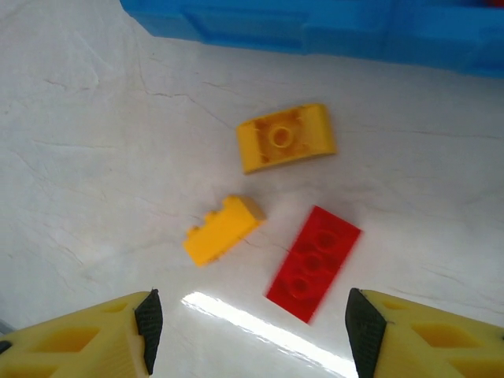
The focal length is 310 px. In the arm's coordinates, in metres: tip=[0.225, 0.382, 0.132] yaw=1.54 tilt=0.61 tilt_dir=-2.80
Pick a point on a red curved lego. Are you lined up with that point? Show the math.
Red curved lego: at (323, 246)
Going straight down, the gripper lands at: (292, 263)
Error right in the image ≈ 0.019 m
Error up in the image ≈ 0.011 m
Image right, in the arm's axes = (cos(yaw), sin(yaw)) = (cos(1.54), sin(1.54)) = (0.031, 1.000)
Image up, in the arm's axes = (-sin(yaw), cos(yaw)) = (-1.000, 0.031)
Move = error right * image right + error up * image up = 0.019 * (0.031, 1.000) + 0.011 * (-1.000, 0.031) = (-0.010, 0.019) m
Goal = tip + move = (0.225, 0.382) + (-0.010, 0.019) = (0.215, 0.401) m
Distance to move = sqrt((-0.010)^2 + 0.019^2) = 0.021 m
Lined up (within 0.02 m)? 0.021 >= 0.02, so no
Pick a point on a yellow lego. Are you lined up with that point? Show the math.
Yellow lego: at (293, 134)
Going straight down, the gripper lands at: (292, 263)
Error right in the image ≈ 0.003 m
Error up in the image ≈ 0.079 m
Image right, in the arm's axes = (cos(yaw), sin(yaw)) = (cos(1.54), sin(1.54)) = (0.031, 1.000)
Image up, in the arm's axes = (-sin(yaw), cos(yaw)) = (-1.000, 0.031)
Move = error right * image right + error up * image up = 0.003 * (0.031, 1.000) + 0.079 * (-1.000, 0.031) = (-0.079, 0.005) m
Goal = tip + move = (0.225, 0.382) + (-0.079, 0.005) = (0.146, 0.387) m
Distance to move = sqrt((-0.079)^2 + 0.005^2) = 0.079 m
Lined up (within 0.02 m)? 0.079 >= 0.02, so no
